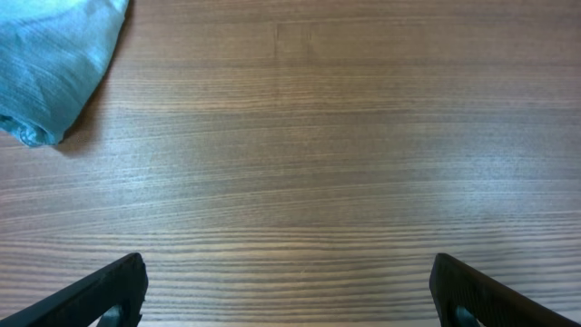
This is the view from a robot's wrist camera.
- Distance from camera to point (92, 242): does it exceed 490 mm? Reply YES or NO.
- NO
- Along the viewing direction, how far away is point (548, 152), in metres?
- 0.330 m
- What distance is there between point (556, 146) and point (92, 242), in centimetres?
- 50.7 cm
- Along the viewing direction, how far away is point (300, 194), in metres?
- 0.303 m
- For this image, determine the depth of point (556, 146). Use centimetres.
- 33.2 cm
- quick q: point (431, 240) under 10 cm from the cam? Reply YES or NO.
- NO
